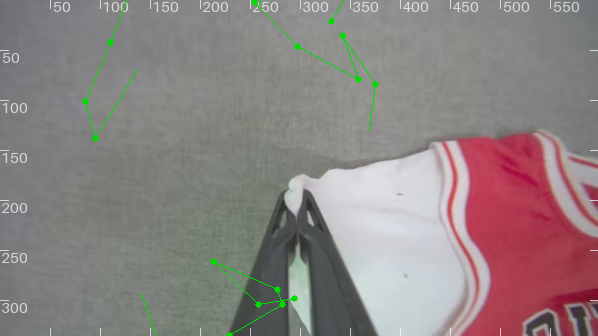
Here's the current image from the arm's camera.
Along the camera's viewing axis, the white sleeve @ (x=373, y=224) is 13.2cm out.
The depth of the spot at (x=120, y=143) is 14.4cm.
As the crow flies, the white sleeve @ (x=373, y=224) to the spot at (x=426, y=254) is 3.8cm.
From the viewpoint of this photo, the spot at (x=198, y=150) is 14.8cm away.
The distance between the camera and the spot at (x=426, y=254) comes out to 13.4cm.
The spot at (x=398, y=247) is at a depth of 13.1cm.
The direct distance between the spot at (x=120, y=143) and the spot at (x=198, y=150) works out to 5.0cm.
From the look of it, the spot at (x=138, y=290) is 14.0cm from the camera.
